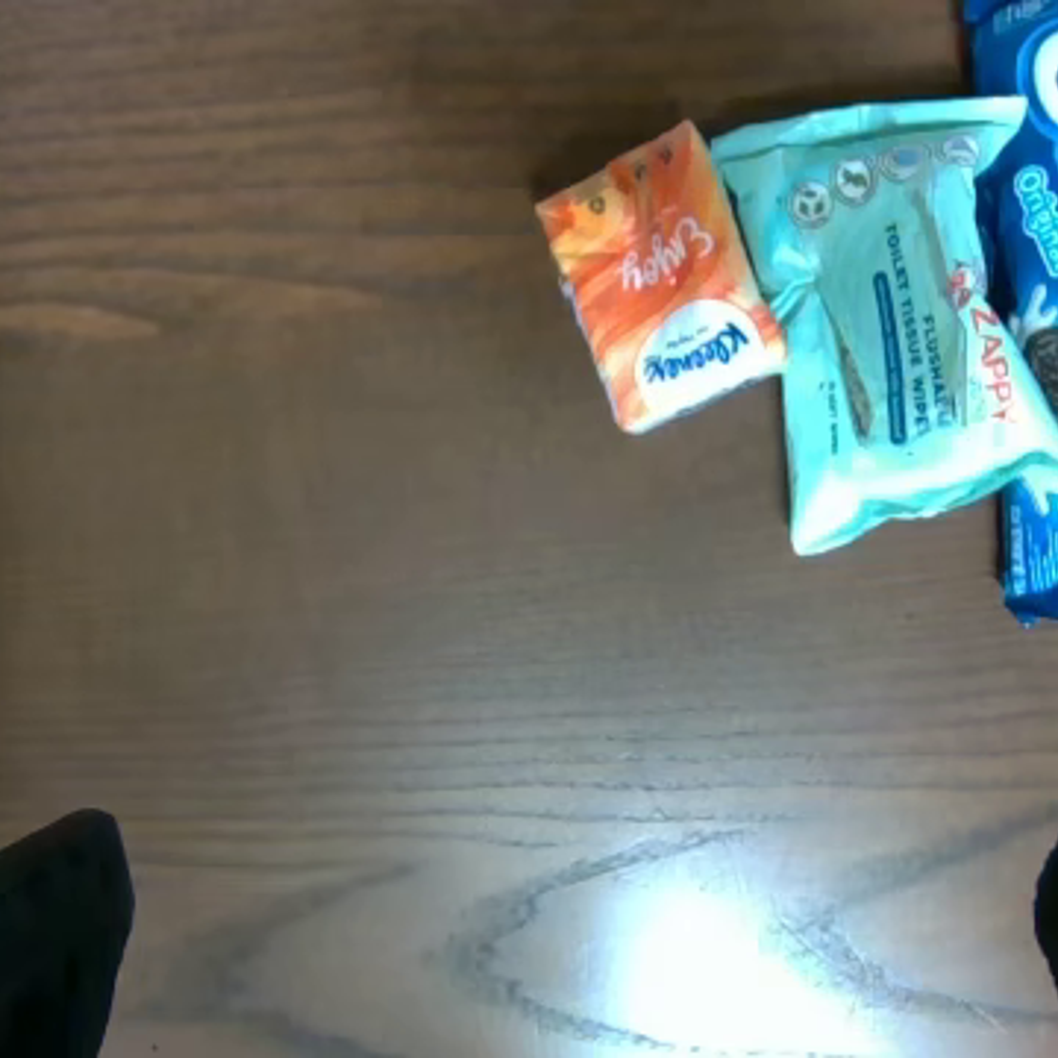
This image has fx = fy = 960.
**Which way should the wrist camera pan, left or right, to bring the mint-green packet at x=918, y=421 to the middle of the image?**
right

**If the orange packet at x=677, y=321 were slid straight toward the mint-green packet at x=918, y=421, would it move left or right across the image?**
right

